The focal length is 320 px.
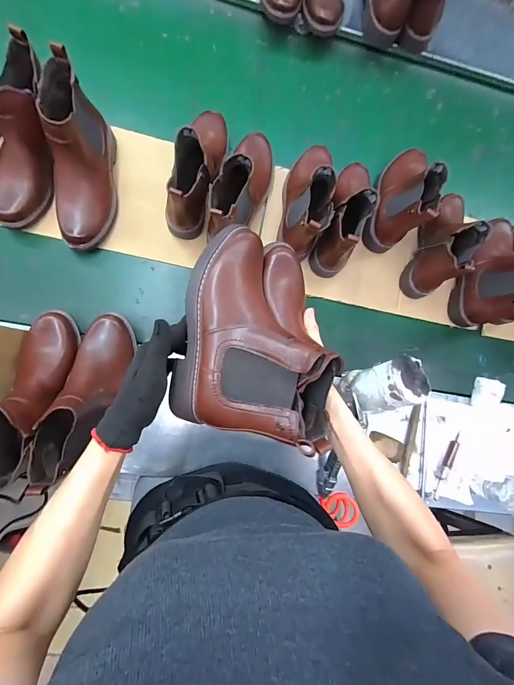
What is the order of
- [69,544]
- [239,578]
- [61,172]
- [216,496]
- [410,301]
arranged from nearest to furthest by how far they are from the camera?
[239,578], [69,544], [216,496], [61,172], [410,301]

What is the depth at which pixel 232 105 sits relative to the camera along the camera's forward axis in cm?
76.7

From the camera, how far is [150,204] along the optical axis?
0.649 m

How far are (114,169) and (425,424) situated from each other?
0.813 meters

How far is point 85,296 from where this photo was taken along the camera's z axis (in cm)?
65.8

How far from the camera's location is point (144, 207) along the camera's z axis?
0.645m

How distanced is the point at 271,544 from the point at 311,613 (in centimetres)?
5.1

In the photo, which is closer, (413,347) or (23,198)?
(23,198)

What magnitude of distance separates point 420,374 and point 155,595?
469mm

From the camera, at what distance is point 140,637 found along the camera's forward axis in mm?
184

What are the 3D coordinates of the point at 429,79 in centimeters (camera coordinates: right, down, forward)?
(42.0, -64.1, 77.8)

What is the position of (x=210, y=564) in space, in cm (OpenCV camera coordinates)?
(-3.3, 15.5, 22.3)

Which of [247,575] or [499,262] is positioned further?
[499,262]

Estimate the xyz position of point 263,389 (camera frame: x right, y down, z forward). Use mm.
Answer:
(7, 50, 339)

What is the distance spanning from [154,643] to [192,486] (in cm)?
24.4

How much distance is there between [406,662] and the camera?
0.563 ft

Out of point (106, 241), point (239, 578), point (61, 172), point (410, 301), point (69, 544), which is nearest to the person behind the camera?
point (239, 578)

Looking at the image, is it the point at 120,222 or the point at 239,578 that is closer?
the point at 239,578

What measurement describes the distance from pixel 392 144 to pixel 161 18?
583 millimetres

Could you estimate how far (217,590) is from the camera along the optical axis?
208 millimetres

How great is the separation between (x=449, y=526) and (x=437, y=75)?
115.0 centimetres

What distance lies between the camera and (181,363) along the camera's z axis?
1.166 feet

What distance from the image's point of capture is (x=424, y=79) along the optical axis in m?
0.773
